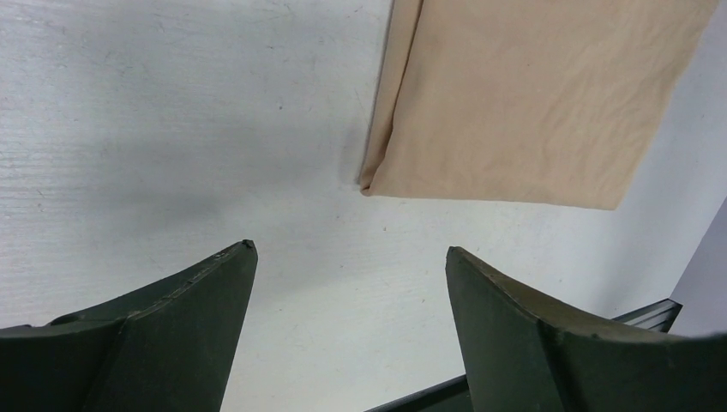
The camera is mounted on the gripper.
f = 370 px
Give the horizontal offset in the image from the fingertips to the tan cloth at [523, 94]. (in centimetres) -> 11.5 centimetres to the right
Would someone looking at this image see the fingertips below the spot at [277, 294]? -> no
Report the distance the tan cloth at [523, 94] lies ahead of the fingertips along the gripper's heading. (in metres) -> 0.142 metres
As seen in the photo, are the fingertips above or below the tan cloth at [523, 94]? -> below
